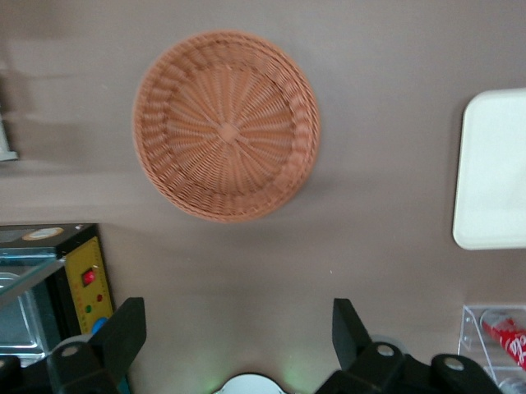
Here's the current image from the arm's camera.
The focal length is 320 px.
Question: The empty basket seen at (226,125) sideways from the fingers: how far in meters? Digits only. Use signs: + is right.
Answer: -0.051

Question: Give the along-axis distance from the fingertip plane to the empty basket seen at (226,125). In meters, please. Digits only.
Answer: 0.398

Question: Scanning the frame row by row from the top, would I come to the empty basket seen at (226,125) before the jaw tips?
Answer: yes

